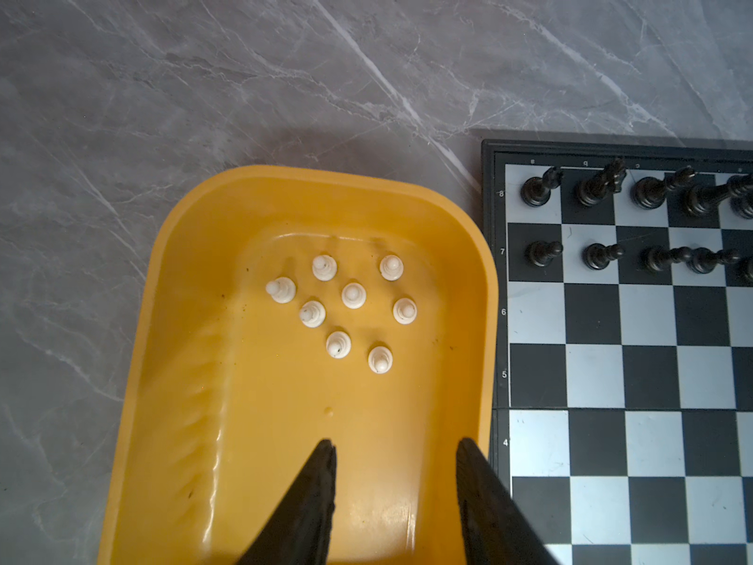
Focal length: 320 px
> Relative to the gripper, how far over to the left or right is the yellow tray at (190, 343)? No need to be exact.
11 centimetres to the left
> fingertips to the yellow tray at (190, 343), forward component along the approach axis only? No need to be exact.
roughly 8 centimetres
